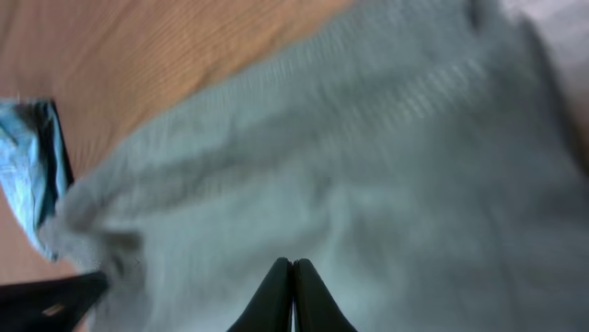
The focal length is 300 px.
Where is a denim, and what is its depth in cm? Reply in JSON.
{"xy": [35, 173], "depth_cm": 42.5}
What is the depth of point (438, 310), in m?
0.139
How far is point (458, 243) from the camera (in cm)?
12.9
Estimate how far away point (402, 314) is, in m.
0.151
